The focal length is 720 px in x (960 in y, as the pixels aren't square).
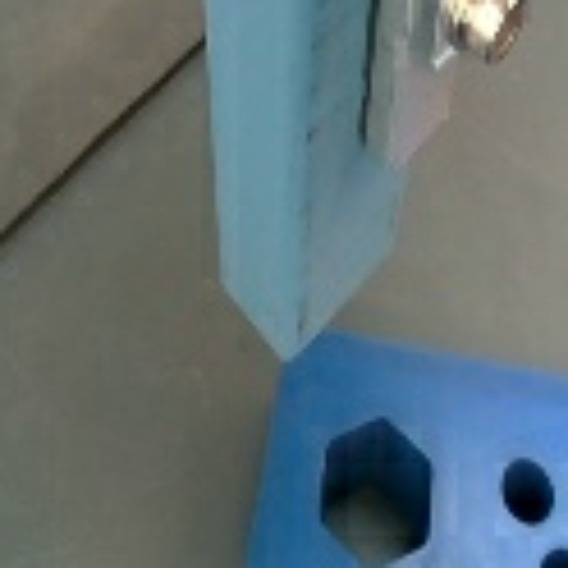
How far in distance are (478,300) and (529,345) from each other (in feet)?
0.095

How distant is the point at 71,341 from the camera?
0.351 meters

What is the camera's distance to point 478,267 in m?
0.362

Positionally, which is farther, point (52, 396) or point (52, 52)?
point (52, 52)

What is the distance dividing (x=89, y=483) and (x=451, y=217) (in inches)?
8.00

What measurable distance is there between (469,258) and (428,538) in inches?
5.49

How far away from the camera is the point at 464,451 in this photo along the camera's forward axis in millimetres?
268

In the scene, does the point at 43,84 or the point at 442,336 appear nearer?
the point at 442,336

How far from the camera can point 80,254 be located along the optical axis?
1.225 ft

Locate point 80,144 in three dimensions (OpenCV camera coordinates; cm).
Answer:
(-11.2, -5.8, 39.2)

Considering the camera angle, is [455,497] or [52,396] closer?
[455,497]

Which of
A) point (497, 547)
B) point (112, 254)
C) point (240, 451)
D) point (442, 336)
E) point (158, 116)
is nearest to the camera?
point (497, 547)

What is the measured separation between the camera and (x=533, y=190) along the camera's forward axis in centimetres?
38.1

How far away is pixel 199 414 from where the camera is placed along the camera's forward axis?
0.333 m

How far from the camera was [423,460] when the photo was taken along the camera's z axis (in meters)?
0.270

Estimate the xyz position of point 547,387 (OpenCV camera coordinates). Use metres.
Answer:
(0.102, 0.030, 0.277)

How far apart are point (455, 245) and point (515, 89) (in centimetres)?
9.6

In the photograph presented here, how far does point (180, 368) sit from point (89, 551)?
0.073 meters

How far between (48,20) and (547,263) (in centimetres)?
27.8

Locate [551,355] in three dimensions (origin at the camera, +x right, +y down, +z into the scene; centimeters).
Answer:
(12.7, 2.5, 33.9)

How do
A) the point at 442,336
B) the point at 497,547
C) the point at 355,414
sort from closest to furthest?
1. the point at 497,547
2. the point at 355,414
3. the point at 442,336

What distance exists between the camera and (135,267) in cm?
36.9

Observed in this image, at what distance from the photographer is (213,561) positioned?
305 mm
